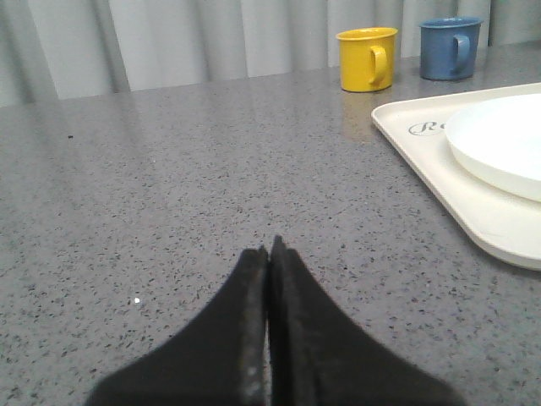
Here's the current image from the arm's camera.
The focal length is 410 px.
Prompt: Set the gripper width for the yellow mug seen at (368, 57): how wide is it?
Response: 6.8 cm

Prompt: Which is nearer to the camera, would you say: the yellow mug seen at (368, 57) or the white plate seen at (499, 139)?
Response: the white plate

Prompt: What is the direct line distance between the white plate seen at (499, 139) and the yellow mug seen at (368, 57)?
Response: 21.7 cm

